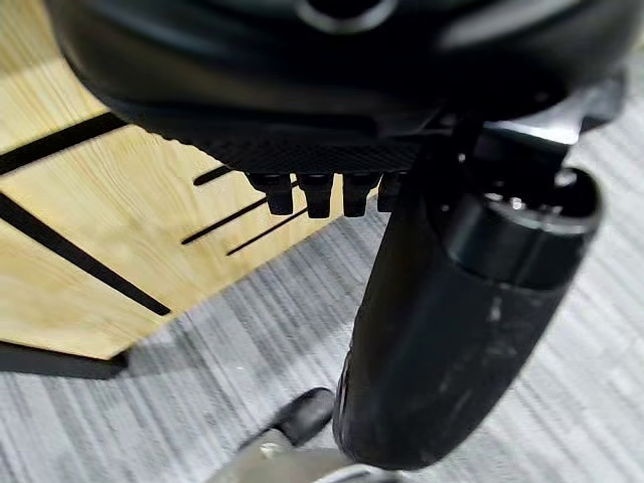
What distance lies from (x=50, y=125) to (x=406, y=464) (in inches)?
9.83

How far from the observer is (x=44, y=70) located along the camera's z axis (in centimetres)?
15.4

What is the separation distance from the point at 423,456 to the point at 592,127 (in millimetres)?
85

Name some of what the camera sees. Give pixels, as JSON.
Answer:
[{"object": "wooden stand", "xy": [112, 231]}]

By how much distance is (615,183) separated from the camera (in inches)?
36.24

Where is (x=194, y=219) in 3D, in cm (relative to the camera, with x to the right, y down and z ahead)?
(-16.1, -3.8, 34.3)

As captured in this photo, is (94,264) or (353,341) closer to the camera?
(353,341)

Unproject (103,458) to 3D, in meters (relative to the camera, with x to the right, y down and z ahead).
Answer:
(-0.417, 0.364, 0.537)

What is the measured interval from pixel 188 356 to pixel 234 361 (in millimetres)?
92

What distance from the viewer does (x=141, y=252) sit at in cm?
32.8

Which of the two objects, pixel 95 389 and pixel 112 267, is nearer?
pixel 112 267

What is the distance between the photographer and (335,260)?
0.71 m

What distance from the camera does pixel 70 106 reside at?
0.18 meters

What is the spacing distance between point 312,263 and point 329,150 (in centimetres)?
63.1

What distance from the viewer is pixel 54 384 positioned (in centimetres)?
57.0

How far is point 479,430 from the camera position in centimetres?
59.7

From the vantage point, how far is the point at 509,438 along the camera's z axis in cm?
59.8
